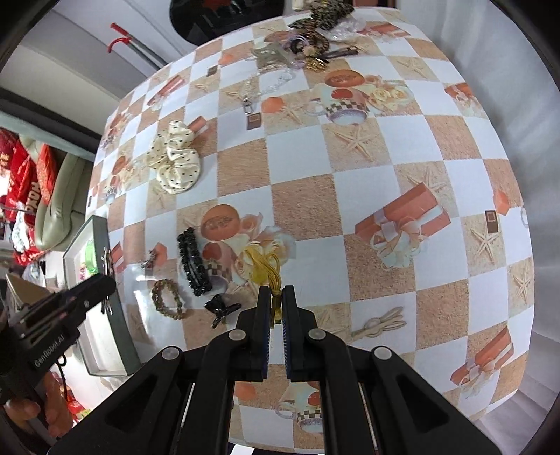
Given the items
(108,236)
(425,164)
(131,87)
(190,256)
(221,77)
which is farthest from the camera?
(131,87)

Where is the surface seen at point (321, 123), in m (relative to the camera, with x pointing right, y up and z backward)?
(0.054, 0.135, -0.222)

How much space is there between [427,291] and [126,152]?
1.759ft

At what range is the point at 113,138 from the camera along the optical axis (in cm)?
37.1

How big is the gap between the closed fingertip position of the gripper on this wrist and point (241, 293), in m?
0.106

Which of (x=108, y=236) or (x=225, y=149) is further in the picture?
(x=108, y=236)

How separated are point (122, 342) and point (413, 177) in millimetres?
459

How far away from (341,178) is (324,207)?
35 millimetres

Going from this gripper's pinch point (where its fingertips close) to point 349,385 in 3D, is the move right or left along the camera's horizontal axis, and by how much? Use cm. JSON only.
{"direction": "right", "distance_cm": 1.9}

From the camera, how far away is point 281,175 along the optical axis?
22.9 centimetres

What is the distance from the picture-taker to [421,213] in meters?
0.179

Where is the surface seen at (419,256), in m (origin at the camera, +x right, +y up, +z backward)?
(0.141, -0.017, -0.175)

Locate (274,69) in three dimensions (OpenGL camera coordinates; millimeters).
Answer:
(1, 257, -252)

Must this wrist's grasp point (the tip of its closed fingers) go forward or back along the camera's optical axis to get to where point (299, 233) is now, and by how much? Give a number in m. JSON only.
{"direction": "forward", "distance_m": 0.086}

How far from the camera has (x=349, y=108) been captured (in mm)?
213

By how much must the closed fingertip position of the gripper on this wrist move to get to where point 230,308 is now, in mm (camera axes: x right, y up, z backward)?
(-48, -38, -89)

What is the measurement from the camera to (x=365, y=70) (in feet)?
0.690

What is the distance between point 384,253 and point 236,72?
1.134 ft

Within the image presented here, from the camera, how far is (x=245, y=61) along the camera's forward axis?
10.72 inches

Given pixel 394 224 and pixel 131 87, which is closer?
pixel 394 224

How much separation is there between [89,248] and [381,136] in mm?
542

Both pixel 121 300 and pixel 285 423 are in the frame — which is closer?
pixel 285 423

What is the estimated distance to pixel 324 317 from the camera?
197 millimetres

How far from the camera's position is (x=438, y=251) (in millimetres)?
169

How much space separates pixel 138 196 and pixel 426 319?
0.426m

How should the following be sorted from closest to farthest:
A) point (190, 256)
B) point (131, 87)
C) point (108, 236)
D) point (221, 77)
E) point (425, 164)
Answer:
point (425, 164) → point (190, 256) → point (221, 77) → point (108, 236) → point (131, 87)

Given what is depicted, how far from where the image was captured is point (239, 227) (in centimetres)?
23.5
